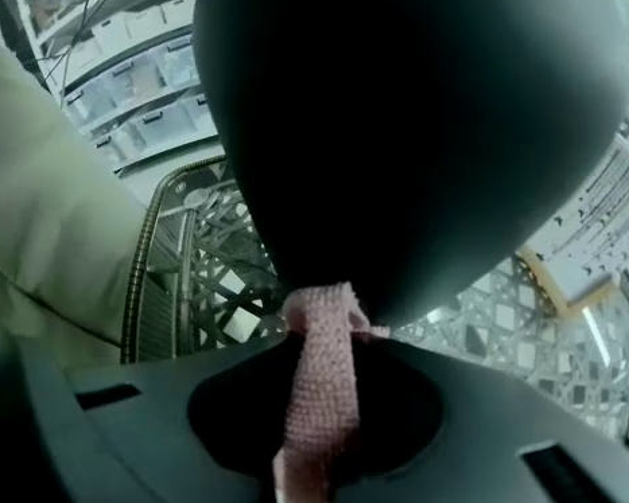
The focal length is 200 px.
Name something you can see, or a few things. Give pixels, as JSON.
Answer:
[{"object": "thin pink cloth", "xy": [323, 392]}]

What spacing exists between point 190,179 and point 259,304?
7.81 inches

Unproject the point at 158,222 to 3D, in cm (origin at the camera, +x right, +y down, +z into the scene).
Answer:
(-18.1, -3.0, 20.1)

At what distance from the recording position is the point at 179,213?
0.214 metres

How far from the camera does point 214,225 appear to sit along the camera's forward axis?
0.205 metres

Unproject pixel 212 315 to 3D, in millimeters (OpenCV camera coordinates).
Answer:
(-84, 53, 156)

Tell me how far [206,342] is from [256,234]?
0.106m

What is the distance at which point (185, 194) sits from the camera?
0.741 ft

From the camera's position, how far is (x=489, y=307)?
142 mm

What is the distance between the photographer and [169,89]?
101.8 centimetres

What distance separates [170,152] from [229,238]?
2.057m

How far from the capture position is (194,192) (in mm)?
227

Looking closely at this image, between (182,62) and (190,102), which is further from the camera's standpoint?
(190,102)

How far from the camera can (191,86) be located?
1.064 metres

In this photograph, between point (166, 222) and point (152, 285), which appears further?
point (166, 222)

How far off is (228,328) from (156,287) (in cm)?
8.8

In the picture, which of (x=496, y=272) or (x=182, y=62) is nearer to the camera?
(x=496, y=272)

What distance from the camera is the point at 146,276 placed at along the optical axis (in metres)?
0.166
